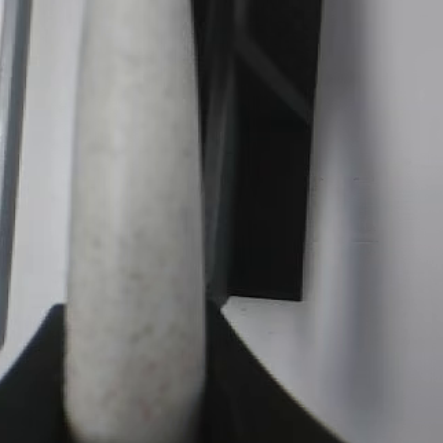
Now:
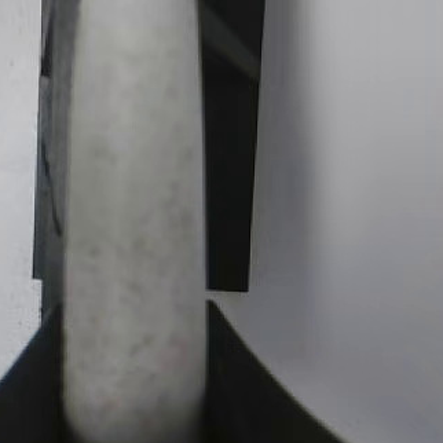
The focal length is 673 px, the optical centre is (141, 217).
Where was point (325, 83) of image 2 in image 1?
[372, 129]
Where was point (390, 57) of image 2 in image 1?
[426, 108]
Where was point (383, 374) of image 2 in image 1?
[429, 381]
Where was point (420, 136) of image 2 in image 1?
out of view
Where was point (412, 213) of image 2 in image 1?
out of view
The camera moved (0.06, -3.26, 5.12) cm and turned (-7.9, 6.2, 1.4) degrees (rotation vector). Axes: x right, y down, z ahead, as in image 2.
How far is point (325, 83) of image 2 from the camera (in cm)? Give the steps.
In image 1: (372, 129)
Lens distortion: small
Corrected for the turn = (372, 129) rotated by (7.9, -6.2, -1.4) degrees = (295, 32)
Parallax in y = 32 - 83 = -51 px
Pixels from centre = 32 - 217 = -185 px
Depth = (focal length * move down - pixels from centre * move ahead) / parallax = (673 * (-3.26) - (-185) * 5.12) / (-51) = (-2193.98 - (-947.2)) / (-51) = -1246.78 / (-51) = 24.4 cm
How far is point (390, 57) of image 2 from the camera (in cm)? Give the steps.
In image 1: (426, 108)
Lens distortion: small
Corrected for the turn = (426, 108) rotated by (7.9, -6.2, -1.4) degrees = (347, 10)
Parallax in y = 10 - 57 = -47 px
Pixels from centre = 10 - 217 = -207 px
Depth = (focal length * move down - pixels from centre * move ahead) / parallax = (673 * (-3.26) - (-207) * 5.12) / (-47) = (-2193.98 - (-1059.84)) / (-47) = -1134.14 / (-47) = 24.1 cm
